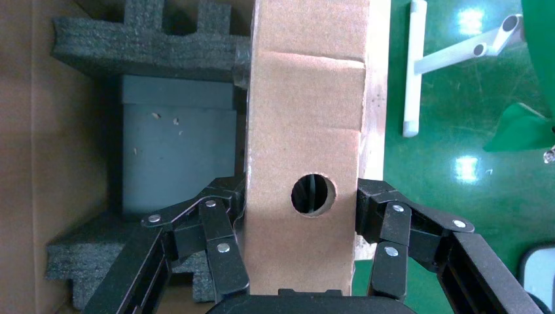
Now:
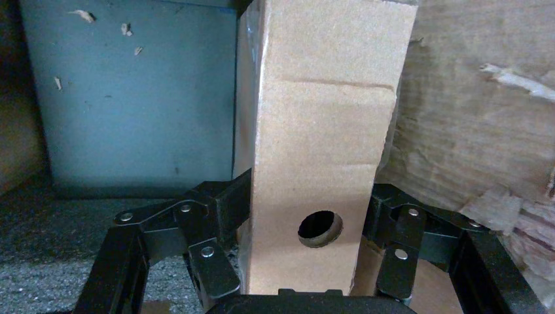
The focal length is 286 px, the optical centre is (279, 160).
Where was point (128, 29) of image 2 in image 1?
[177, 121]
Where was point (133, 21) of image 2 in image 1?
[180, 117]
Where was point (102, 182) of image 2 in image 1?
[151, 211]
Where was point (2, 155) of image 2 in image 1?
[101, 191]
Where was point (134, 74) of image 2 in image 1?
[177, 145]
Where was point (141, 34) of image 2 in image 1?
[184, 123]
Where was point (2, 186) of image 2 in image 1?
[98, 210]
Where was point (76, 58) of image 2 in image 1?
[147, 137]
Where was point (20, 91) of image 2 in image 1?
[114, 156]
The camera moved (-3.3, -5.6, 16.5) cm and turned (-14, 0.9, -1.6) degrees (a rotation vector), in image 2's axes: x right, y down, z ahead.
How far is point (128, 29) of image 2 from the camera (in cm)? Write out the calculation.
Match in image 1: (177, 121)
Lens distortion: small
Corrected for the turn = (177, 121) rotated by (14, -0.9, 1.6) degrees = (167, 42)
Shift in x = 167 - 128 = 39 px
Pixels from centre = 167 - 279 = -112 px
Depth = (focal length * move right - pixels from centre * move ahead) / shift = (286 * (-3.3) - (-112) * 16.5) / 39 = (-943.8 - (-1848)) / 39 = 904.2 / 39 = 23.2 cm
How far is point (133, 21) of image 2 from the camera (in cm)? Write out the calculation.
Match in image 1: (180, 117)
Lens distortion: small
Corrected for the turn = (180, 117) rotated by (14, -0.9, 1.6) degrees = (170, 38)
Shift in x = 170 - 133 = 37 px
Pixels from centre = 170 - 279 = -109 px
Depth = (focal length * move right - pixels from centre * move ahead) / shift = (286 * (-3.3) - (-109) * 16.5) / 37 = (-943.8 - (-1798.5)) / 37 = 854.7 / 37 = 23.1 cm
